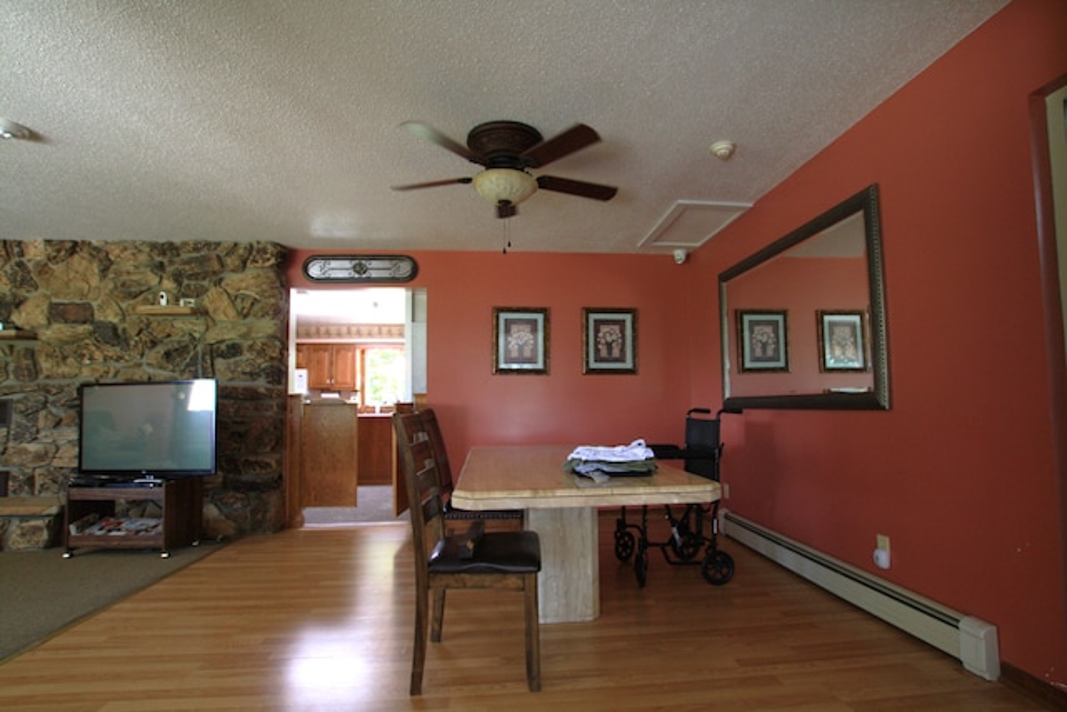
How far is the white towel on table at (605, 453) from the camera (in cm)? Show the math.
Edge pixels: (567, 458), (651, 449)
Actual span ≈ 32.8 cm
Span in the image = √((651 − 567)² + (458 − 449)²) = 84 px
Focal length ≈ 520 px
Depth = focal length × actual span / span in the image = 520 × 32.8 / 84 = 203.0 cm
